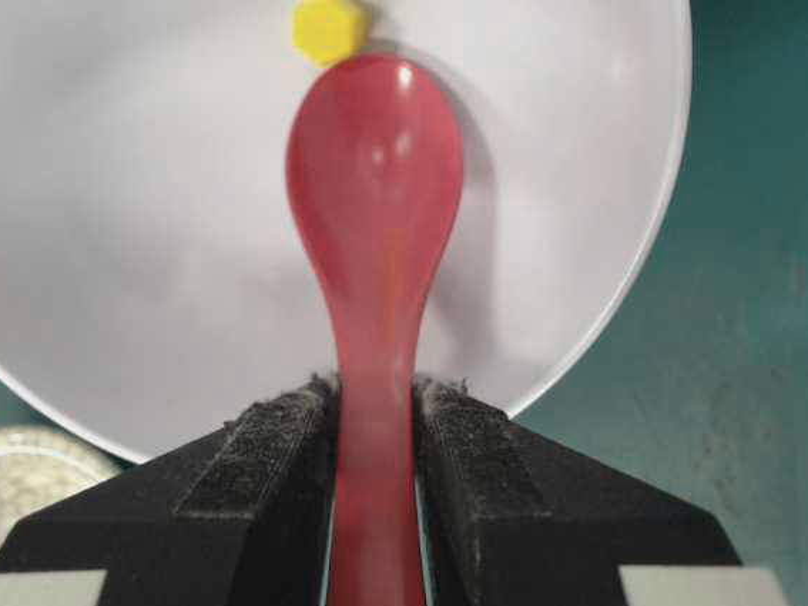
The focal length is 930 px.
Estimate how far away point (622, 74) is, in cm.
16.8
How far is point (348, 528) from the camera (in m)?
0.152
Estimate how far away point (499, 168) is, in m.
0.192
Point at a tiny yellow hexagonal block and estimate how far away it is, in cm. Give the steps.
Location: (328, 29)
Endpoints: (291, 34), (368, 34)
Size in pixels = 368 - 291 = 77 px
Physical size ≈ 1.6 cm
Distance = focal length * physical size / size in pixels = 930 * 1.6 / 77 = 19.3 cm
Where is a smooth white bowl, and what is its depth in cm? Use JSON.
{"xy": [110, 255], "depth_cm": 19.8}
